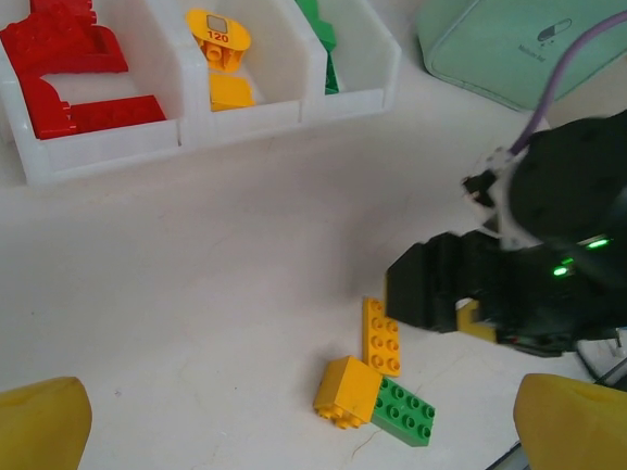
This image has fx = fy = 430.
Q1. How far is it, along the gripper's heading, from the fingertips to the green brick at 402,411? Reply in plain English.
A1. The green brick at 402,411 is 172 mm ahead.

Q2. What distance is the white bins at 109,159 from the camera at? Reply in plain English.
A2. Maybe 291 mm.

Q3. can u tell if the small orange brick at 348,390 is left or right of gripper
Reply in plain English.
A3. Looks like right.

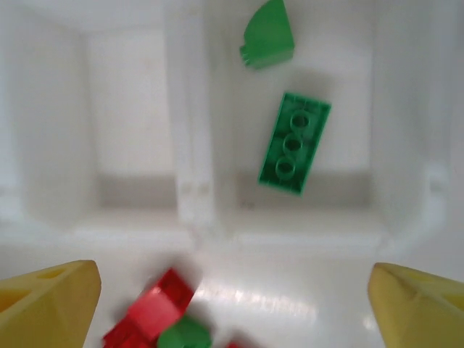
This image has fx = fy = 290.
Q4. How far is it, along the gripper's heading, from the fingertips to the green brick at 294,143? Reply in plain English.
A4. The green brick at 294,143 is 109 mm ahead.

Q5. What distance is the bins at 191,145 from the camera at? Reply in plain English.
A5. Maybe 145 mm.

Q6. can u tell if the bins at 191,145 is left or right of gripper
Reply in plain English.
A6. Looks like left.

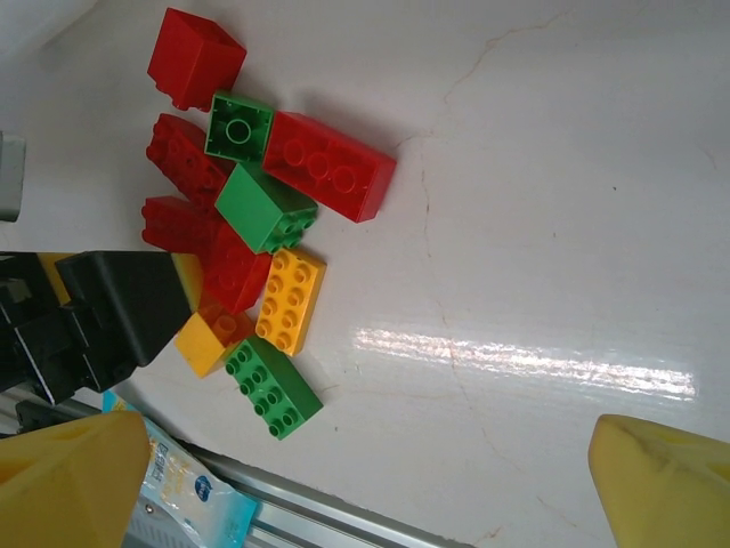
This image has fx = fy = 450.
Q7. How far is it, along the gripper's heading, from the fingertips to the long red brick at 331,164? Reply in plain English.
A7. The long red brick at 331,164 is 148 mm ahead.

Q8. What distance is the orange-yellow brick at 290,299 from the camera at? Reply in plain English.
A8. Maybe 262 mm.

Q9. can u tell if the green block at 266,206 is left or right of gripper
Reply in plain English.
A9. Looks like left.

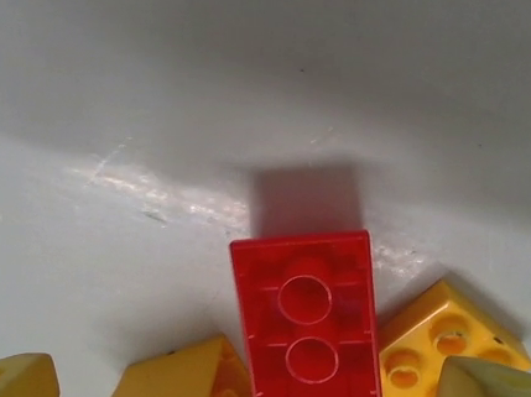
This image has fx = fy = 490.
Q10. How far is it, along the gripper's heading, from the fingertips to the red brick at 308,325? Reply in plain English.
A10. The red brick at 308,325 is 22 mm ahead.

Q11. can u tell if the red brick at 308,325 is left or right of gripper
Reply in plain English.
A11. Looks like right.

